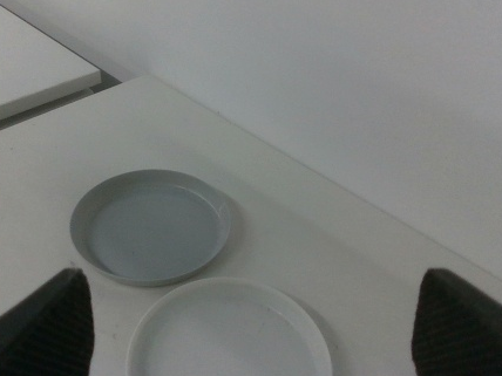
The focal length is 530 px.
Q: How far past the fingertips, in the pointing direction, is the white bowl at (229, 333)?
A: approximately 13.4 inches
